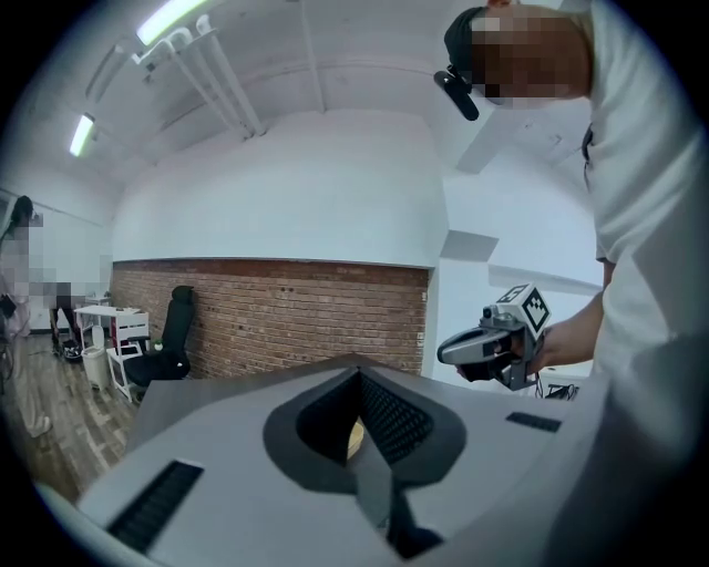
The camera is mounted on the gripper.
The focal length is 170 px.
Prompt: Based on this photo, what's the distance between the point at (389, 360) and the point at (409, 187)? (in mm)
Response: The distance is about 1359 millimetres.

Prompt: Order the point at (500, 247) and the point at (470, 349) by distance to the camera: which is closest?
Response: I'd say the point at (470, 349).

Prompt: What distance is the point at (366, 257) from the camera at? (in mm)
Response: I'd say 1141 millimetres.

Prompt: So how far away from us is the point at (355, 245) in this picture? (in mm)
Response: That's 1149 millimetres.

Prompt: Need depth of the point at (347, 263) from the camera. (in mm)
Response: I'd say 1190 millimetres.

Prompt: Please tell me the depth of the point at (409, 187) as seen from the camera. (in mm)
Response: I'd say 1170 millimetres.

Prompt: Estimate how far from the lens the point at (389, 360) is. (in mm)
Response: Roughly 1208 millimetres.

